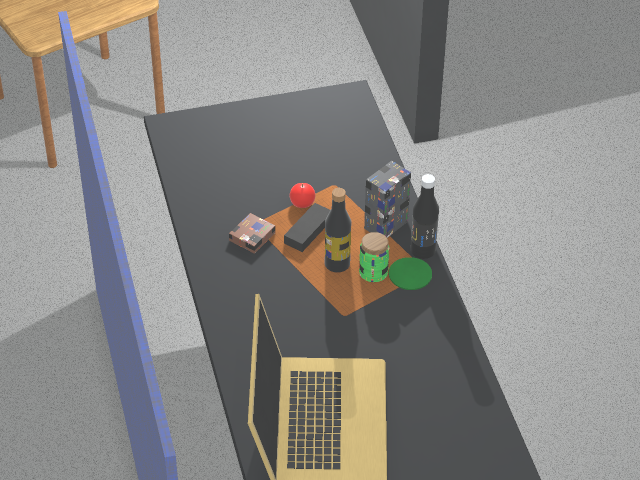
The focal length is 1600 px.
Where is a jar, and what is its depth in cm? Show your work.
Location: (374, 257)
Edge pixels: (374, 232), (374, 281)
Apparent size = 281 − 232 = 49 px
Physical size ≈ 11.6 cm
Depth = focal length × physical size / apparent size = 1600 × 11.6 / 49 = 378.8 cm
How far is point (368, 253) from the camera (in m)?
3.662
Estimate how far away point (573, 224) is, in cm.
475.1
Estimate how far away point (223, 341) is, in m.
3.600
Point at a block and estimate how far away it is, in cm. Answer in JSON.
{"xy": [307, 228], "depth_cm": 381.2}
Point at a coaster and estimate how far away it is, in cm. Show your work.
Location: (410, 273)
Edge pixels: (389, 273), (431, 273)
Apparent size = 431 − 389 = 42 px
Physical size ≈ 9.8 cm
Depth = focal length × physical size / apparent size = 1600 × 9.8 / 42 = 373.3 cm
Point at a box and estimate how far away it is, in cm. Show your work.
Location: (387, 199)
Edge pixels: (384, 234), (389, 162)
Apparent size = √((389 − 384)² + (234 − 162)²) = 72 px
Physical size ≈ 17.3 cm
Depth = focal length × physical size / apparent size = 1600 × 17.3 / 72 = 384.4 cm
